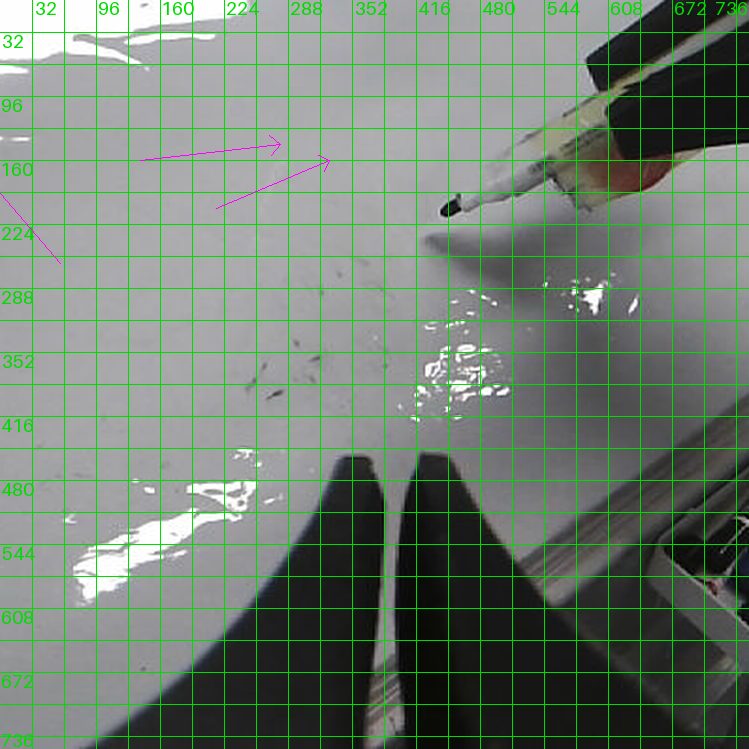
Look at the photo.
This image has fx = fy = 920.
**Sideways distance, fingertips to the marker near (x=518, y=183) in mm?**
right 42 mm

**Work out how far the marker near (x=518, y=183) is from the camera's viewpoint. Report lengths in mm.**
296 mm

